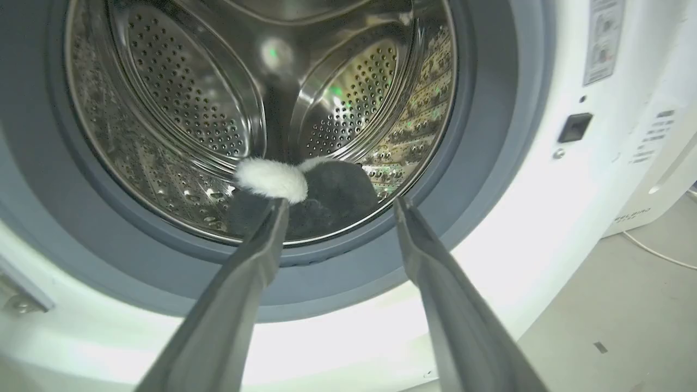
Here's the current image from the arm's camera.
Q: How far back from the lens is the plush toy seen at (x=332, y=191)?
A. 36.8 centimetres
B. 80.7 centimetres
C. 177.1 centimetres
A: A
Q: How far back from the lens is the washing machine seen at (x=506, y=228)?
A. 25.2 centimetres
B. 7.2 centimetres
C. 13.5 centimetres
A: A
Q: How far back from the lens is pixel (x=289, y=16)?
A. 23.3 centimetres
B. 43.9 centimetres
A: B
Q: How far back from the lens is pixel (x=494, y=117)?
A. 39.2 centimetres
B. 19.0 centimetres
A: B
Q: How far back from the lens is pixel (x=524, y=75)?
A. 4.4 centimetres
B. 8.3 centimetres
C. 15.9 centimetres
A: C
